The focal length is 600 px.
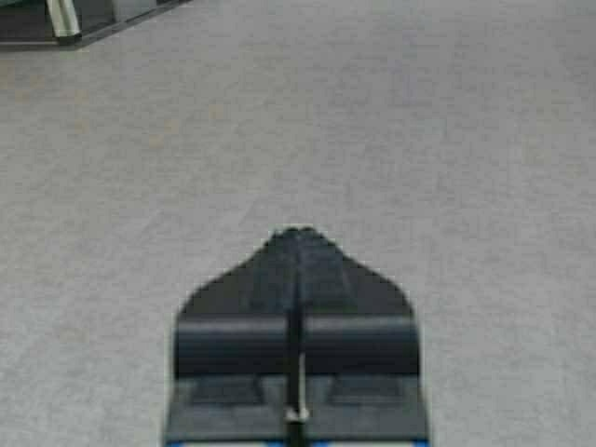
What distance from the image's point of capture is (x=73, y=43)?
222.32 inches

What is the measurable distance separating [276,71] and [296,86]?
1.483 ft

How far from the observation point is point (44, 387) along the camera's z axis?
1.670 meters

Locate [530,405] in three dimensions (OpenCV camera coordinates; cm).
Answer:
(53.1, 49.7, 151.9)

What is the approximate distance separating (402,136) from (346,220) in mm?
943

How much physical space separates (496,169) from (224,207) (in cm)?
125.2

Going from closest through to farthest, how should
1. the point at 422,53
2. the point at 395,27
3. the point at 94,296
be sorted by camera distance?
1. the point at 94,296
2. the point at 422,53
3. the point at 395,27

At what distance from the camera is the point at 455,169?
9.214ft

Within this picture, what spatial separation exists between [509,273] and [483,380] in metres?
0.534

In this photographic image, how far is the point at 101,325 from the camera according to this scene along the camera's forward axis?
1.900 m

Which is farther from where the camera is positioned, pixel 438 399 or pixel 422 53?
pixel 422 53

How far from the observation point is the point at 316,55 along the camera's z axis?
4.869 meters

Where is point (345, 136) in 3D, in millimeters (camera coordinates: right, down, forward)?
(139, -388, 3229)

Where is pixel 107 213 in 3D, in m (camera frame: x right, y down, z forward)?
(-0.902, 0.020, 2.574)

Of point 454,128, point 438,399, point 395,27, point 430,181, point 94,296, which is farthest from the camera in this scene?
point 395,27

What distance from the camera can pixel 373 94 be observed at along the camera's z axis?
386.2cm

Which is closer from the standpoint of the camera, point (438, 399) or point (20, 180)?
point (438, 399)

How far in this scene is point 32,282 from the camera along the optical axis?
2142 millimetres

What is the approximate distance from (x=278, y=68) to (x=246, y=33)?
1392mm

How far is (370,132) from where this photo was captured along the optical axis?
3275 mm

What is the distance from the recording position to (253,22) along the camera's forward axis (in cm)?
622.6

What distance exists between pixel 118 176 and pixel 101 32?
3579 mm

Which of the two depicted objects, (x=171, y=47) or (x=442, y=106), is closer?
(x=442, y=106)
